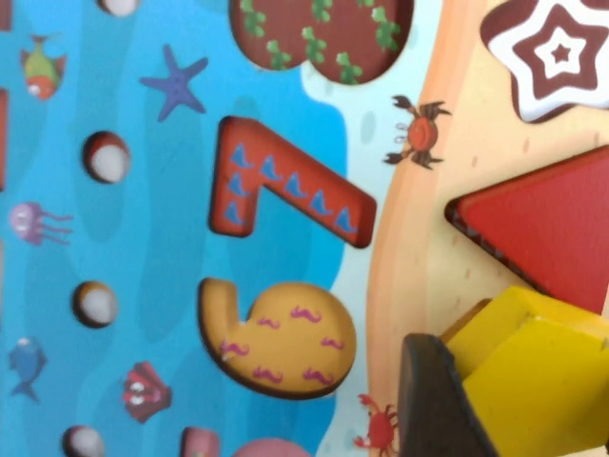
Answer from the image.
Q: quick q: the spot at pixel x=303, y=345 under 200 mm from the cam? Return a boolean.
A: true
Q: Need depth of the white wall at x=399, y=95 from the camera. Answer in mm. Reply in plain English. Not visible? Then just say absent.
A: absent
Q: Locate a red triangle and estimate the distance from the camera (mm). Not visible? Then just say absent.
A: x=542, y=224, 117 mm
